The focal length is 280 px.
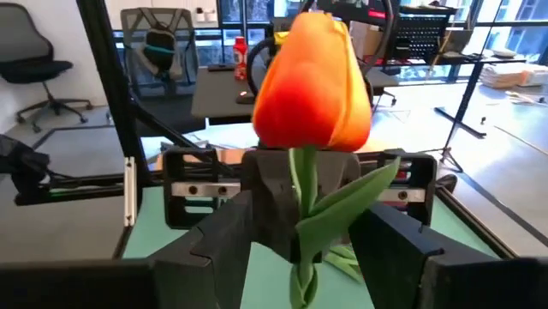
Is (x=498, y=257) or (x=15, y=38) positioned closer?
(x=498, y=257)

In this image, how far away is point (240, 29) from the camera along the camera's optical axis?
3.239 metres

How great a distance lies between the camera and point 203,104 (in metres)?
1.050

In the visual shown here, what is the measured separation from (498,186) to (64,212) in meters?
3.201

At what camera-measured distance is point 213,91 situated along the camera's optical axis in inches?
46.06

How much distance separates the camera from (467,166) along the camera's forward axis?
8.004 feet

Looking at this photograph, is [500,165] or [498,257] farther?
[500,165]

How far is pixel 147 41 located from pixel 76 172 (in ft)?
3.964

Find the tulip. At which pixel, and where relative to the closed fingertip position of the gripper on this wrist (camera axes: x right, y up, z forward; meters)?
[312, 81], offset (0.000, 0.041, -0.023)

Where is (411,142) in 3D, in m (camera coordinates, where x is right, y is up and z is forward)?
(1.329, 0.123, 2.795)

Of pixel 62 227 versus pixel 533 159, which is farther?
pixel 533 159

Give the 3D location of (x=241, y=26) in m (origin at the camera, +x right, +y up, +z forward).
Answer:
(-0.450, 1.488, 3.223)

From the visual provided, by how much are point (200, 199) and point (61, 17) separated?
3.611m

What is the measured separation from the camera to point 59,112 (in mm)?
3129

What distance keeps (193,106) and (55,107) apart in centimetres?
303.0

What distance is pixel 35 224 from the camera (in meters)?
1.747

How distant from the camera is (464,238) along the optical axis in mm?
585

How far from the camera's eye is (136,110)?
60.1cm
